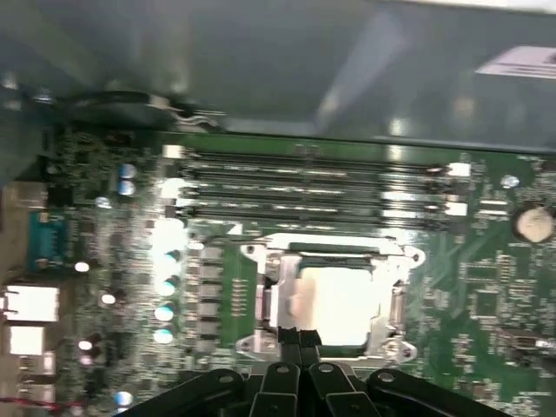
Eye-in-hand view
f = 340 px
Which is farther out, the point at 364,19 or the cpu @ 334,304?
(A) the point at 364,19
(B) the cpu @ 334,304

(B) the cpu @ 334,304

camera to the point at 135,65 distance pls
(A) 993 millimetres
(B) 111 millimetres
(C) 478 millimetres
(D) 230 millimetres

(B) 111 millimetres

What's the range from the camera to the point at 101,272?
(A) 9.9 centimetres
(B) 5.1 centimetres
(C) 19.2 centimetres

(C) 19.2 centimetres

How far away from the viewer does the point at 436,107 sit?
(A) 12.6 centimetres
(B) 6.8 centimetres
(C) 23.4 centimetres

(A) 12.6 centimetres

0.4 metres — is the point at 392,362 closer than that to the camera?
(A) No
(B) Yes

(B) Yes

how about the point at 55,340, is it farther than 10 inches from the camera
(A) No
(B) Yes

(A) No

